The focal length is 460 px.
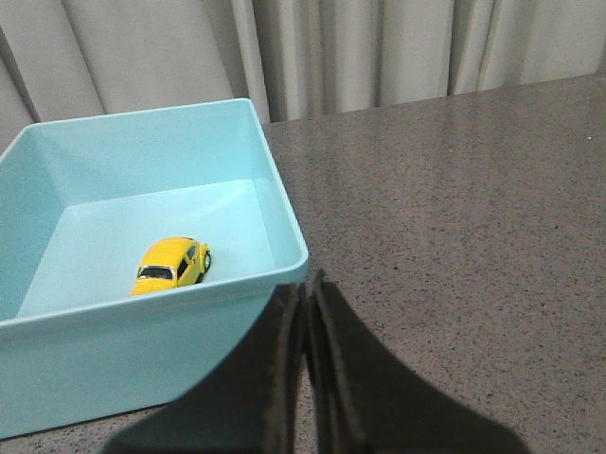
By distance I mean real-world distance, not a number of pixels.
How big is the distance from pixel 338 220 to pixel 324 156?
157mm

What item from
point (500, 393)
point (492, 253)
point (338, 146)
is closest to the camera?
point (500, 393)

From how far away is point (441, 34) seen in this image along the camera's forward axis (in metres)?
0.735

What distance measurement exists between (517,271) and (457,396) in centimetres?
14.4

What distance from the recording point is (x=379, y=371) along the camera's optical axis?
7.6 cm

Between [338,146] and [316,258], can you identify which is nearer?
[316,258]

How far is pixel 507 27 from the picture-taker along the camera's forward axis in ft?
2.475

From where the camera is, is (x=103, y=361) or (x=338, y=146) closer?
(x=103, y=361)

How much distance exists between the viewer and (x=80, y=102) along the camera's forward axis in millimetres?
643

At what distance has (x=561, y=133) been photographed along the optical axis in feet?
2.044

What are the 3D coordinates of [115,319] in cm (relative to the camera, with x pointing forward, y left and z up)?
(25.5, 10.3, -6.2)

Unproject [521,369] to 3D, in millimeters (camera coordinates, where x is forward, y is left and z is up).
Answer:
(316, -147, -110)

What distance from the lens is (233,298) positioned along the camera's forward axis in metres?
0.266

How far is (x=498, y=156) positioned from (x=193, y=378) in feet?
1.488

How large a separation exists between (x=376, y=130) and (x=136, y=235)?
36.6 cm

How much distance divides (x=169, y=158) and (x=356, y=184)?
0.721 feet

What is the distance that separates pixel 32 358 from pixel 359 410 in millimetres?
259

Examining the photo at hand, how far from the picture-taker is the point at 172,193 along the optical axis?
0.552 meters

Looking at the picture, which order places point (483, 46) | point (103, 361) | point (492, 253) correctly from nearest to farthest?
point (103, 361) < point (492, 253) < point (483, 46)

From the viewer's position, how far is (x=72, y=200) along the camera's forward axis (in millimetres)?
538

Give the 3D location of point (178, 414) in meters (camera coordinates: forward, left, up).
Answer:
(0.063, 0.017, -0.028)

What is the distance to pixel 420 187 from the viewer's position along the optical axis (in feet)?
1.743

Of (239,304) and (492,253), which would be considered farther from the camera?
(492,253)
